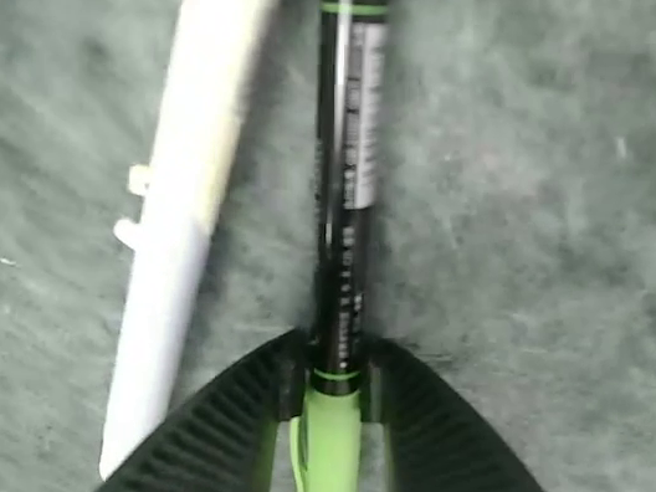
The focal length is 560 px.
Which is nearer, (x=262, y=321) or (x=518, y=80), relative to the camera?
(x=518, y=80)

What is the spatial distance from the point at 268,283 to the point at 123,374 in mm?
36

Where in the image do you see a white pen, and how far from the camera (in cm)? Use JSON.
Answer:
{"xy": [191, 213], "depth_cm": 10.2}

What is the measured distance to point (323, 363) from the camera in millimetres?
113

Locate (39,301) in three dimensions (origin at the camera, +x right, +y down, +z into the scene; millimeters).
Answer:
(-60, 12, 122)

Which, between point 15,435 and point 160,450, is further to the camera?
point 15,435

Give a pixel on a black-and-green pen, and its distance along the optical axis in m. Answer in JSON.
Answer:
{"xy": [341, 190], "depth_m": 0.100}

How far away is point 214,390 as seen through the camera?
0.11m

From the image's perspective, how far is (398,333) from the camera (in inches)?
4.57

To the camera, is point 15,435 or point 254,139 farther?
point 15,435

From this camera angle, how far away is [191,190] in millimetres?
100

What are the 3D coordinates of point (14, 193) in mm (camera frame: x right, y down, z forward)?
(-59, -10, 110)

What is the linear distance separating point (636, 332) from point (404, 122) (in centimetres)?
6.4

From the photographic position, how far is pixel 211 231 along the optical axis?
10.9 cm

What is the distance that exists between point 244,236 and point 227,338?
0.086ft

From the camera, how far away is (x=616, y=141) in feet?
0.30

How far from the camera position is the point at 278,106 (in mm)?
101

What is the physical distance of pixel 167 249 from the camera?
10.5 centimetres

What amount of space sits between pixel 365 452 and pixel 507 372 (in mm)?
44
